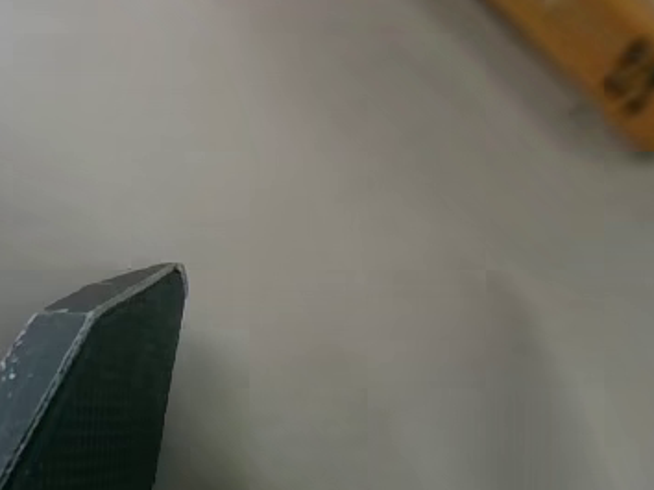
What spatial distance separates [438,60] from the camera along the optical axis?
169mm

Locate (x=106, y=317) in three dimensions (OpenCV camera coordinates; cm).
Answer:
(-2.2, 0.7, 7.6)

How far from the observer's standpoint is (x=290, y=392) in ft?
0.349

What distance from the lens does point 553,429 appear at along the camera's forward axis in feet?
0.371

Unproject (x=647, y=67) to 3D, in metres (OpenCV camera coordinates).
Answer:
(0.072, -0.040, 0.159)

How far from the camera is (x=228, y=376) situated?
0.105 m

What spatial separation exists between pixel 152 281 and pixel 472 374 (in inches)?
2.16

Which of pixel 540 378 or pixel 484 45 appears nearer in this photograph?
pixel 540 378

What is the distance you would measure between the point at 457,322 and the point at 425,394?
0.59 inches

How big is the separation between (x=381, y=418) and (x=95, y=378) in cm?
4.9

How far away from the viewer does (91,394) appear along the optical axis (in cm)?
7.2

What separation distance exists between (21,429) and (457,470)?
0.215ft

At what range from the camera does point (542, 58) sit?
0.601ft

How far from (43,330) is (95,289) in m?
0.014

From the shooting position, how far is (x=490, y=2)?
0.623 feet

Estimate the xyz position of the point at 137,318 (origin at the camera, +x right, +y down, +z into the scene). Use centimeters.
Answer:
(-2.1, 0.8, 8.3)

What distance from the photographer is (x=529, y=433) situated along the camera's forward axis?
4.41 inches

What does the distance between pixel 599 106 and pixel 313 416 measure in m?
0.111

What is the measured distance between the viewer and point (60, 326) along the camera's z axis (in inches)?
2.85
